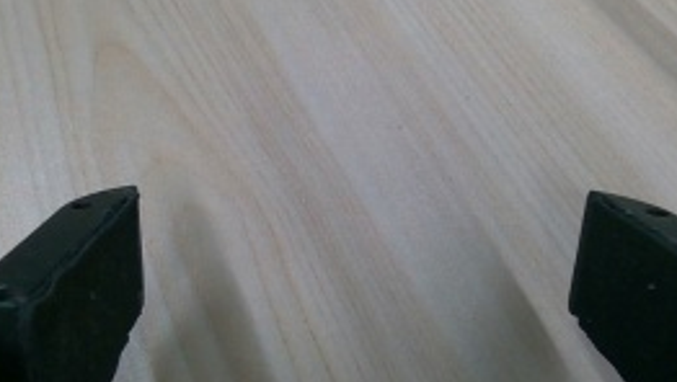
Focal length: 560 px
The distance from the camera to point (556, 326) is 11.5 centimeters.
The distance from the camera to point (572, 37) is 14.4 centimeters.
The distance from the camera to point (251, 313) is 11.2 centimeters.
